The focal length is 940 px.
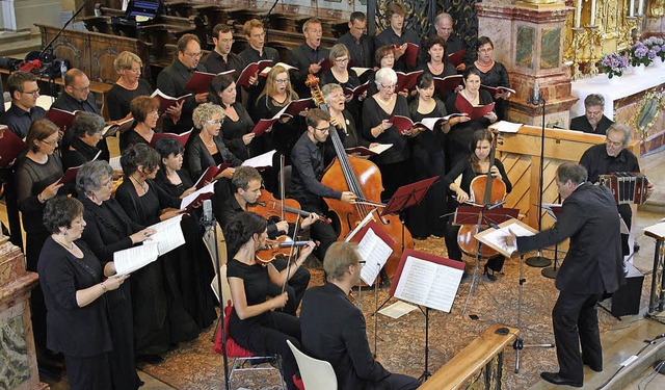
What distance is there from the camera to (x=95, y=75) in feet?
36.9

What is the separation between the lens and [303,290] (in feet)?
20.0

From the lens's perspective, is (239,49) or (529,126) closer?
(529,126)

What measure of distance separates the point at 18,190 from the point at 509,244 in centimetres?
296

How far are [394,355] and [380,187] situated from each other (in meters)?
1.27

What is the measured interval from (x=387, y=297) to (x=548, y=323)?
3.80 ft

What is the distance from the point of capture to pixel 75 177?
5.51 meters

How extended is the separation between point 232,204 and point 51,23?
9.96 metres

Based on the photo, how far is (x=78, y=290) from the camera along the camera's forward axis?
4875 mm

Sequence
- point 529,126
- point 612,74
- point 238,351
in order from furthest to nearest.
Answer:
point 612,74 > point 529,126 > point 238,351

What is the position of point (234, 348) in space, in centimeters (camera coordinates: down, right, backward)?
(86, -55, -525)

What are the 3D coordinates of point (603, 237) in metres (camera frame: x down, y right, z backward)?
(0.25, 1.59, -5.52)

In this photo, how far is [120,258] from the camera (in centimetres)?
491

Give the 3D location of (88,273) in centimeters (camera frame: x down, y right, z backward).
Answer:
(41, -128, -493)

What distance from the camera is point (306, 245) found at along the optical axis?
540 centimetres

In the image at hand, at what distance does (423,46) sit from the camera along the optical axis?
348 inches

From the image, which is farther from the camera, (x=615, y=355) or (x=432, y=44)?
(x=432, y=44)

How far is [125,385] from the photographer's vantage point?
541 cm

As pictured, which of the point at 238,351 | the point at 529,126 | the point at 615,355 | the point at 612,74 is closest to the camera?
the point at 238,351

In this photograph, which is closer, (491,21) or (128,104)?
(128,104)

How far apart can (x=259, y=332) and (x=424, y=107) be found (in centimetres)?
307

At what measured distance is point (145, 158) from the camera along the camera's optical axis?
5617 millimetres

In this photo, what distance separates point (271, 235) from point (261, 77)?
2577mm
